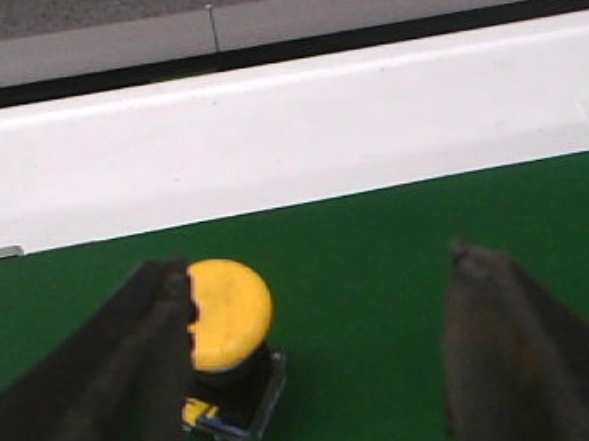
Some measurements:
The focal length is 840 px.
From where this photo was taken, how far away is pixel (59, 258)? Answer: Maybe 38.1cm.
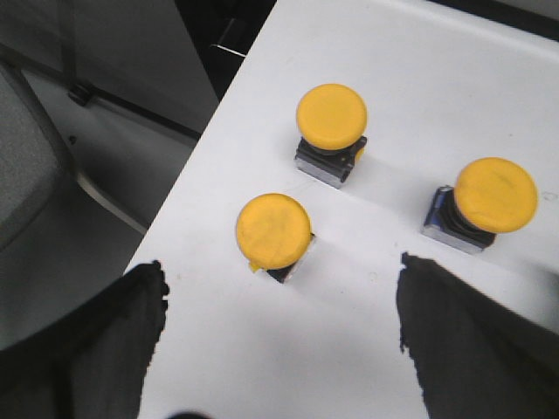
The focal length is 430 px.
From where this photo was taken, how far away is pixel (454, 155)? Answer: Maybe 29.4cm.
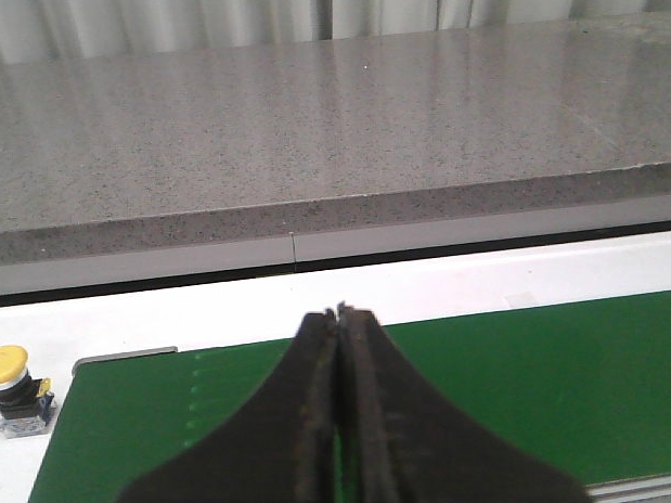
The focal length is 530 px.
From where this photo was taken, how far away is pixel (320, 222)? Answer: Maybe 56.3cm.
